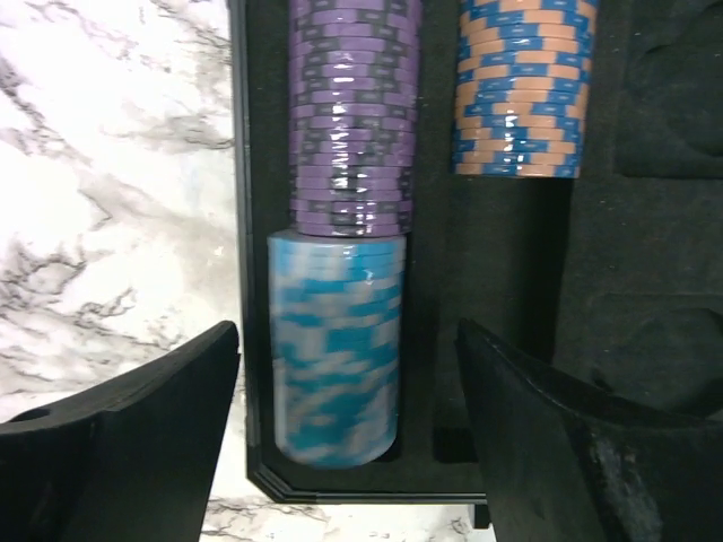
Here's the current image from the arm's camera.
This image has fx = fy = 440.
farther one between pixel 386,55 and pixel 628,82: Pixel 628,82
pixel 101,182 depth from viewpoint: 0.196 m
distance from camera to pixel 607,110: 0.138 m
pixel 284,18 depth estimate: 0.131 m
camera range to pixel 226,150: 0.193 m
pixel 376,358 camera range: 0.136 m
